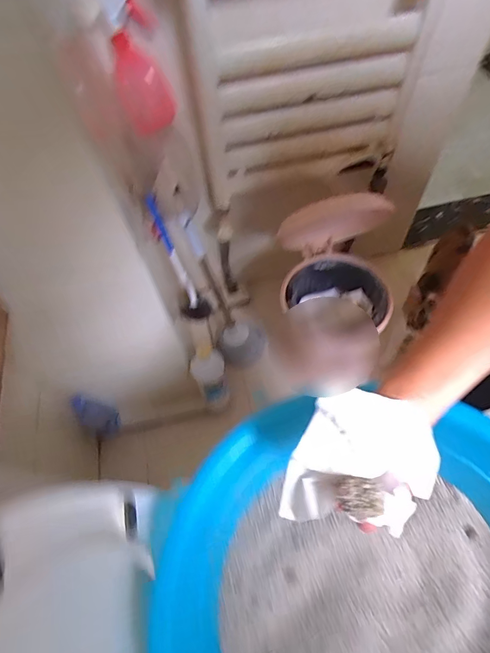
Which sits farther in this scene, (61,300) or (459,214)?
(459,214)

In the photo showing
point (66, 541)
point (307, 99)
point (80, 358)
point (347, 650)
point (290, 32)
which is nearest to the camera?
point (66, 541)

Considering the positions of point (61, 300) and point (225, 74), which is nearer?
point (225, 74)

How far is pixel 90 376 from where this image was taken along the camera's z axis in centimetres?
93.8

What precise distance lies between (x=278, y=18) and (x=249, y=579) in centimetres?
84.4

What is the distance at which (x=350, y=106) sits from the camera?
0.740m

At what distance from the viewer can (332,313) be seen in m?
1.067

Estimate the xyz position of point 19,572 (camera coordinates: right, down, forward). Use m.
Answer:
(-0.154, 0.168, 0.251)

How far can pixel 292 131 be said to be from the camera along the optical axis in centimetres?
76.3

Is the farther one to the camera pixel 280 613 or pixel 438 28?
pixel 438 28

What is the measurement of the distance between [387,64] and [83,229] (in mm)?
651

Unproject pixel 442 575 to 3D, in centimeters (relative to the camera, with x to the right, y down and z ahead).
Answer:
(24.3, 30.5, 45.2)

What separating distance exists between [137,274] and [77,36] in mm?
422

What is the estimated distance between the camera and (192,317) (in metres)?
0.914

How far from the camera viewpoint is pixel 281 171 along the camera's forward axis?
0.843 metres

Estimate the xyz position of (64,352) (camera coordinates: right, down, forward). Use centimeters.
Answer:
(-43.2, 6.3, 88.3)

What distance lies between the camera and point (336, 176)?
2.921ft

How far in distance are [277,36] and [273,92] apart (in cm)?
8.5

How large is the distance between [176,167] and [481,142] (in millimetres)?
1641

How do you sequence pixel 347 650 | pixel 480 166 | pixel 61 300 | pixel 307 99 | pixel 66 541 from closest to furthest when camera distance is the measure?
pixel 66 541
pixel 347 650
pixel 307 99
pixel 61 300
pixel 480 166

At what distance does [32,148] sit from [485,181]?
196.1cm

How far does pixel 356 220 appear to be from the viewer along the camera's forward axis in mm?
844

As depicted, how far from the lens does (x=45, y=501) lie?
30.0 cm
